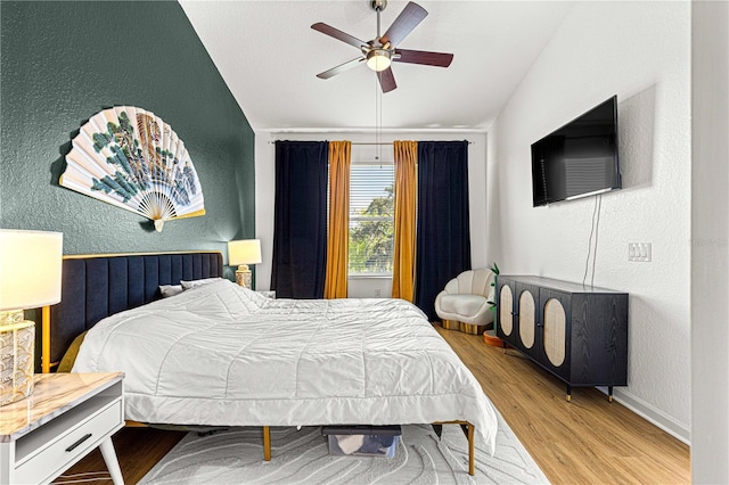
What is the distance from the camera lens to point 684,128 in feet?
6.64

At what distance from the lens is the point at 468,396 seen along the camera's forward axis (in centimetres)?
172

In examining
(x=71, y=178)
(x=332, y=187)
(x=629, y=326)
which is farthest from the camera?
(x=332, y=187)

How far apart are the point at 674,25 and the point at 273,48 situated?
2.91 m

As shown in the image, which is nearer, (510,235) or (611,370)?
(611,370)

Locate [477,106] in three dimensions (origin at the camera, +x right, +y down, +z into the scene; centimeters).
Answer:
(136, -163, 460)

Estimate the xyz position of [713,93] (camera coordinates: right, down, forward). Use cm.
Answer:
(45, -19, 49)

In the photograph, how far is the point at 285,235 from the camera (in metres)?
5.21

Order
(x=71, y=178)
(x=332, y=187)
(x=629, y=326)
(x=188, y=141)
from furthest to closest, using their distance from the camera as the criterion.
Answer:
(x=332, y=187), (x=188, y=141), (x=629, y=326), (x=71, y=178)

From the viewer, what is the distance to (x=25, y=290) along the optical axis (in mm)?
1266

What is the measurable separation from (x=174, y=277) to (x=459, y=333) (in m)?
3.17

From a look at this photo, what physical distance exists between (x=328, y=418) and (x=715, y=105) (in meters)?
1.67

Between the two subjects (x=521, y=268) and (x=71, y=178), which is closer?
(x=71, y=178)

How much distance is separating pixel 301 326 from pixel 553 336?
1744mm

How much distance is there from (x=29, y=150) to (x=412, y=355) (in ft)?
6.26

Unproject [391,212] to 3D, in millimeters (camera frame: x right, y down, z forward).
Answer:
(380, -428, 5438)

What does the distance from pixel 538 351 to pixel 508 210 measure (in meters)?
2.08

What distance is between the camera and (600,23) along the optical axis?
8.93 ft

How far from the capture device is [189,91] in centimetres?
317

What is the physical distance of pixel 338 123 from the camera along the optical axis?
509cm

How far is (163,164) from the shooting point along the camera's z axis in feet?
8.77

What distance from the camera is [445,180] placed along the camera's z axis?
525 centimetres

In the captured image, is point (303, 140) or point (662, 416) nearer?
point (662, 416)
